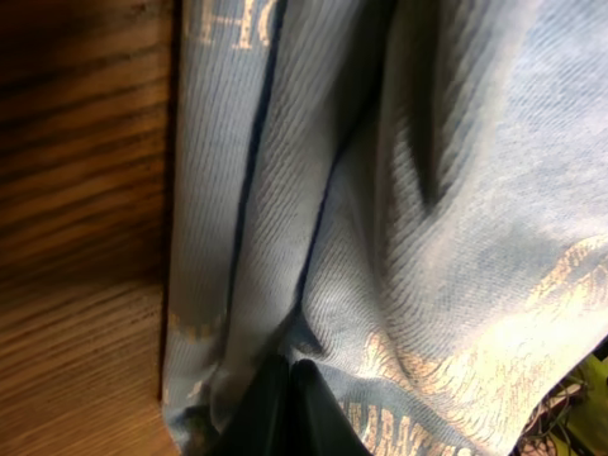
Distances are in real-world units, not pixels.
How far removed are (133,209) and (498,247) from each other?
0.240 ft

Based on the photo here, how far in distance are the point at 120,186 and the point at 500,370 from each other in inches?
4.32

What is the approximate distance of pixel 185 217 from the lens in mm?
69

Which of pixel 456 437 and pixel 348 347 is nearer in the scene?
pixel 348 347

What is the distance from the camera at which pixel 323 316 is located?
0.289ft

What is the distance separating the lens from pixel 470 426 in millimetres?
119

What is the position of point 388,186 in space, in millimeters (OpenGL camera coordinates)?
(14, 7, -68)

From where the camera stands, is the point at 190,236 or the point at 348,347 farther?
the point at 348,347

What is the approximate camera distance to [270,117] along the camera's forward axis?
0.063m

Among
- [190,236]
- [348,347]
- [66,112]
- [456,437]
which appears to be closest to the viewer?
[66,112]

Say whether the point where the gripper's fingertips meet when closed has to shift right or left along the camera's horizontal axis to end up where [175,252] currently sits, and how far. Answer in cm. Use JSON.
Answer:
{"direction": "left", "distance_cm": 2.0}

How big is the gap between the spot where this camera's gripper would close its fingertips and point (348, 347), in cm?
1.6

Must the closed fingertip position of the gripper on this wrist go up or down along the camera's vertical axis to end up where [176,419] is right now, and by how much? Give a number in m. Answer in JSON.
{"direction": "down", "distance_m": 0.020}

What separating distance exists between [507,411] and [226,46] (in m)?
0.125

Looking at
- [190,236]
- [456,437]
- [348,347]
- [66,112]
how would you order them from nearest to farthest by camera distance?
[66,112] → [190,236] → [348,347] → [456,437]

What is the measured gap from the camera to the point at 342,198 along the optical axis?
0.247 ft

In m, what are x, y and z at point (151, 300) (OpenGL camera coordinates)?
(-0.031, -0.015, -0.083)

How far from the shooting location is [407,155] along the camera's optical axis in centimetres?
6.5

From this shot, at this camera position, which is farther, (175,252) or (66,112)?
(175,252)

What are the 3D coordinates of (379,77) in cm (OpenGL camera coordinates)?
(1.2, 2.4, -6.5)

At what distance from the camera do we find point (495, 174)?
77 millimetres

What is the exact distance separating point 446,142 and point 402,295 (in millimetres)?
31

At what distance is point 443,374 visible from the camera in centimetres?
10.2

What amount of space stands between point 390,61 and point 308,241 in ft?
0.115

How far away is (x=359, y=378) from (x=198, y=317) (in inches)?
1.92

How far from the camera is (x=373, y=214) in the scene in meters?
0.074

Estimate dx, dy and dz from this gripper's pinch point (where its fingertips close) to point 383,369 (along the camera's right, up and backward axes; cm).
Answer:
(2.4, -0.2, -1.1)
